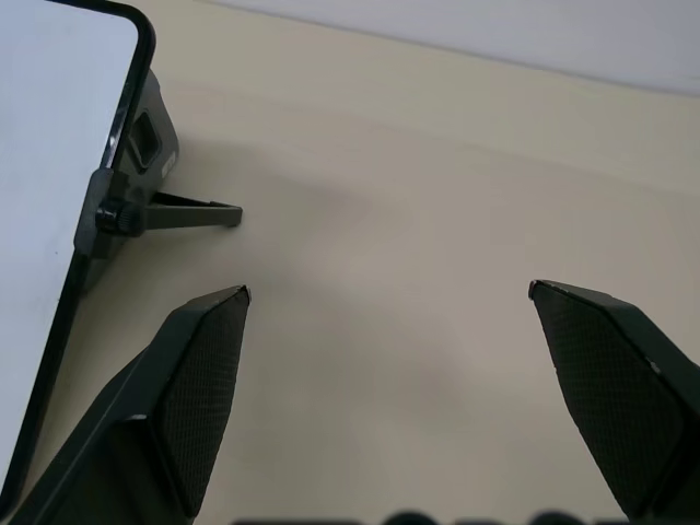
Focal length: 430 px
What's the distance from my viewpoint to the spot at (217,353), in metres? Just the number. 0.080
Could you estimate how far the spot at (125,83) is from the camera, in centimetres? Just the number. 15.7
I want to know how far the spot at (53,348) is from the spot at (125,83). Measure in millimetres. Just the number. 101
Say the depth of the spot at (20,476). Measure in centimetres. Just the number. 15.9
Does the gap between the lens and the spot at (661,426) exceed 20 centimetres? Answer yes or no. No
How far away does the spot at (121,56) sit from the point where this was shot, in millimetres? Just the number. 158
